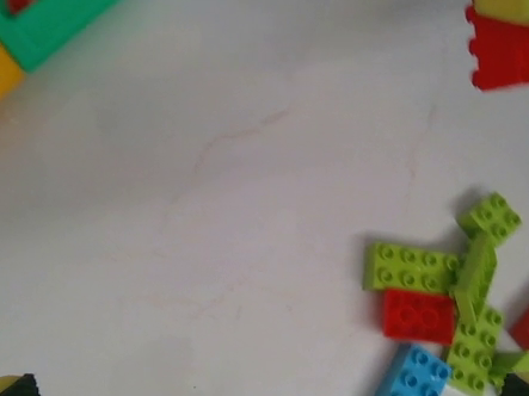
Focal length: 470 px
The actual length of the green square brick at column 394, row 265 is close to 6.3 centimetres.
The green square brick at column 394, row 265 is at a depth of 32.0 centimetres.
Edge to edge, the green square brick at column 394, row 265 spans 2.9 centimetres.
